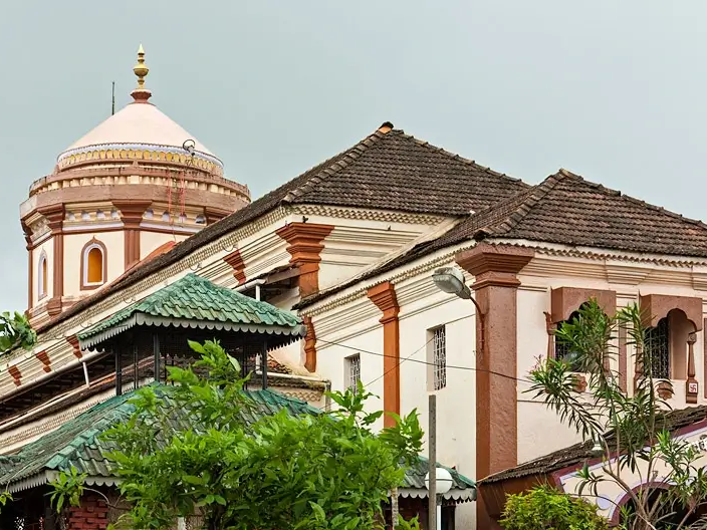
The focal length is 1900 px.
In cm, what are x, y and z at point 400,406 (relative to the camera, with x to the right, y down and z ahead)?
(72, 219, 2946)

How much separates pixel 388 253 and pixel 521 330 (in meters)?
6.10

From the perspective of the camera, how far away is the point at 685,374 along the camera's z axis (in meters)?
28.3

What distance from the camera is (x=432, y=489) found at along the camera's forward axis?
19.9m

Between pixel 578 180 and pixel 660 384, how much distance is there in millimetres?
3743

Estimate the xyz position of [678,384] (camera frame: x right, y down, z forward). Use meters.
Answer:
(4.82, 1.78, 28.19)

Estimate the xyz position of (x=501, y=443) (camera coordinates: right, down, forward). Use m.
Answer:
(2.07, 2.50, 26.62)

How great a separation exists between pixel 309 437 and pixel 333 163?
1782cm

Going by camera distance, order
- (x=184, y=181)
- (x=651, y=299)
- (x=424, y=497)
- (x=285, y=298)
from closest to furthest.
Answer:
(x=424, y=497) → (x=651, y=299) → (x=285, y=298) → (x=184, y=181)

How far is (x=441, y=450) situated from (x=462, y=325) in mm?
1886

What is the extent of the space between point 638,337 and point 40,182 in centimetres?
3223

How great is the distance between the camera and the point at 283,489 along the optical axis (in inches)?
654

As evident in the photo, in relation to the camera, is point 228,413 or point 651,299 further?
point 651,299

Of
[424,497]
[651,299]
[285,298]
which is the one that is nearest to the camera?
[424,497]

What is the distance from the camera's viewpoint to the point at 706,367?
28.5 meters

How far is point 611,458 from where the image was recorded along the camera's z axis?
24.0 metres

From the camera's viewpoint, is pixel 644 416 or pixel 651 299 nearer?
pixel 644 416

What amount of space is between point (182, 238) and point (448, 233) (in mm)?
21201

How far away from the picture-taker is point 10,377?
48.1 m

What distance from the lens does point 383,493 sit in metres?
16.9

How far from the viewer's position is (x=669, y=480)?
72.7 feet

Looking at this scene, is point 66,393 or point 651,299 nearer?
point 651,299

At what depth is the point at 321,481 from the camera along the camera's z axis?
16.5 metres
